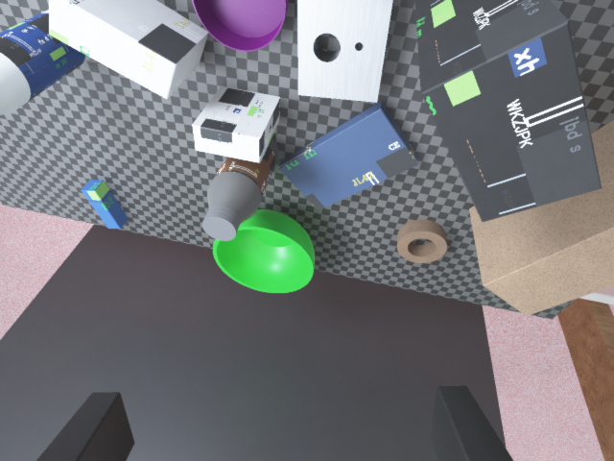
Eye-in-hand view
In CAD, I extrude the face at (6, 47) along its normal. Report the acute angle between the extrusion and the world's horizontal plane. 0°
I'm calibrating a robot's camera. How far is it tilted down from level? 43°
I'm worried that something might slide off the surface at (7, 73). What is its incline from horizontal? 89°
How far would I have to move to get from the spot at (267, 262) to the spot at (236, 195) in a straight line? 19.6 cm
